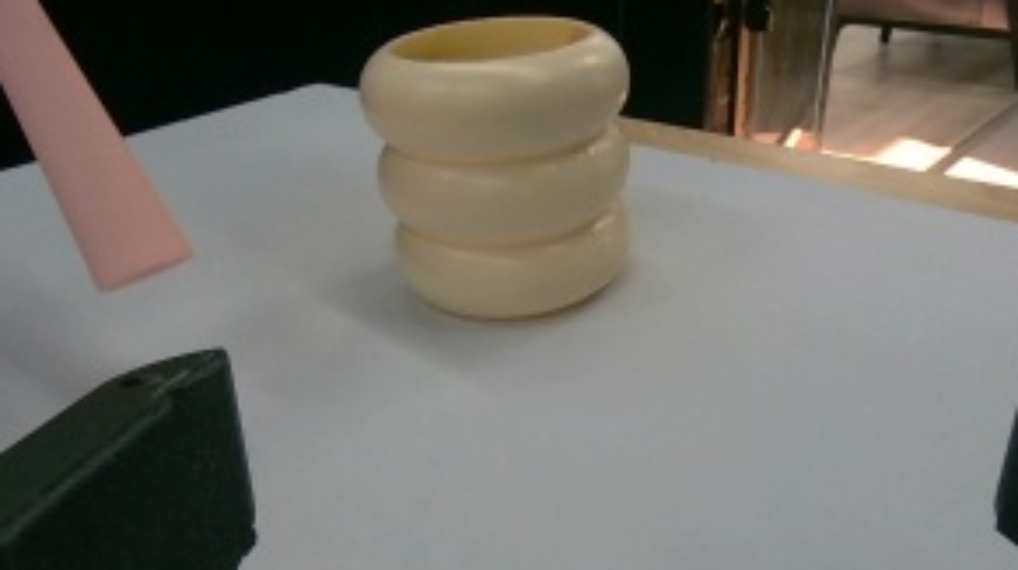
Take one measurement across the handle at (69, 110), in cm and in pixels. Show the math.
True size ≈ 2.2 cm
Endpoints: (27, 131), (96, 97)
Apparent size = sqrt((96 - 27)^2 + (131 - 97)^2) = 77 px
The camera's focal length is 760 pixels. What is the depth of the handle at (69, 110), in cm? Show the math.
Depth = focal length * true size / apparent size = 760 * 2.2 / 77 = 21.7 cm
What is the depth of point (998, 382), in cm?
25.5
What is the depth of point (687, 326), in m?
0.297
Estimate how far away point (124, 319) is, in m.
0.331
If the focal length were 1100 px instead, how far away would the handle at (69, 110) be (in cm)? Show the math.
Depth = focal length * true size / apparent size = 1100 * 2.2 / 77 = 31.4 cm
